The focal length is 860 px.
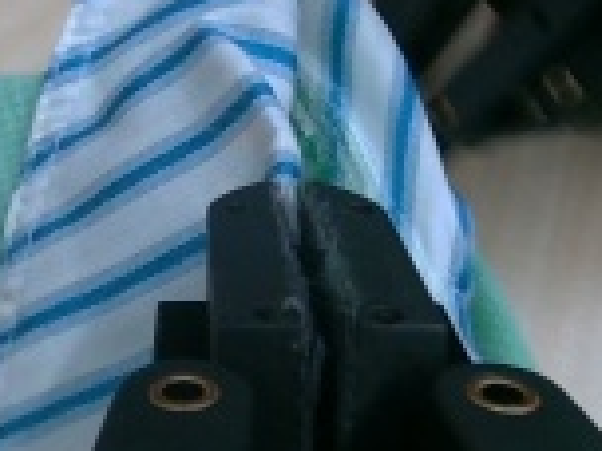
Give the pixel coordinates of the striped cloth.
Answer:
(207, 183)

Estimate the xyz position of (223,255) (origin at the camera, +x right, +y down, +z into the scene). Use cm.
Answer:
(-0.8, 0.3, 9.0)

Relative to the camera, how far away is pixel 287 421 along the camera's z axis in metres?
0.081

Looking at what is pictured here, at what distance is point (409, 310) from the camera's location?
8.2cm

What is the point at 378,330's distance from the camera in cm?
8.0

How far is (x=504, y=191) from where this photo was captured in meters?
0.228

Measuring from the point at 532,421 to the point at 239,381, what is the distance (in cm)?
2.4

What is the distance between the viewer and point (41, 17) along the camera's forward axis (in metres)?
0.237

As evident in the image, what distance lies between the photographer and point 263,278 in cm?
8.6

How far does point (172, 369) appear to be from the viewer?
0.075 metres

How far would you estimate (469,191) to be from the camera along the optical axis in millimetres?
227

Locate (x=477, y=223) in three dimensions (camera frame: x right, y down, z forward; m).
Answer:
(0.044, -0.001, 0.223)
